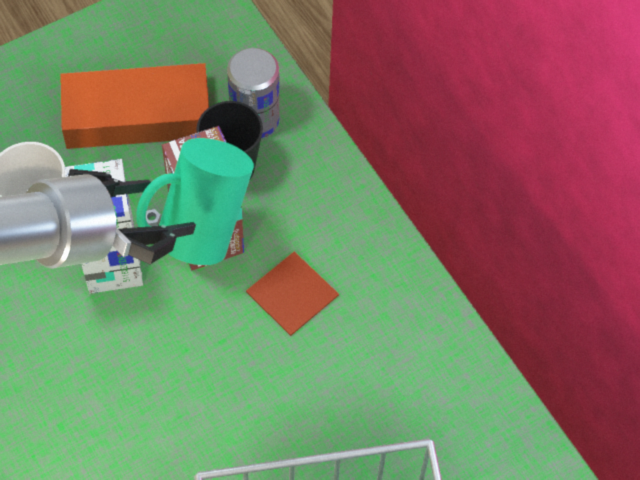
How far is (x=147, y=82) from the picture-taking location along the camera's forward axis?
6.345ft

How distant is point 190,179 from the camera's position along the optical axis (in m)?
1.453

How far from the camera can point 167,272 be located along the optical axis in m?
1.852

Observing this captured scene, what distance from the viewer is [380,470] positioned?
5.287ft

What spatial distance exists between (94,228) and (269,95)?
55.5 centimetres

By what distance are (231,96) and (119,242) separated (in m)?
0.543

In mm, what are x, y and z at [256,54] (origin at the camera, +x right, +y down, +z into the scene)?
(-81, -236, 1867)

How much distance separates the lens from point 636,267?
187.6 centimetres

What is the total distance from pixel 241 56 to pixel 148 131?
16.4 centimetres

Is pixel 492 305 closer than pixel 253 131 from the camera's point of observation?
No

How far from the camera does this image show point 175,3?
2056 millimetres

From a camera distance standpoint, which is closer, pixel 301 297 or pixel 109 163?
pixel 109 163

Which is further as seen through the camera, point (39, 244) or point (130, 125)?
point (130, 125)

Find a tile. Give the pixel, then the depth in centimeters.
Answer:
(292, 293), 183.6 centimeters

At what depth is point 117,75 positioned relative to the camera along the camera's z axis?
1939 mm

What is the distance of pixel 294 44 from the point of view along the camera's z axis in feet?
9.528

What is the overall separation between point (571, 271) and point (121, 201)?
69.8cm

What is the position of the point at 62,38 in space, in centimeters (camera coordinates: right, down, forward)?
(-35.5, -27.8, 202.3)

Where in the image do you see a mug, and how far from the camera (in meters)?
[202, 198], 1.456 meters
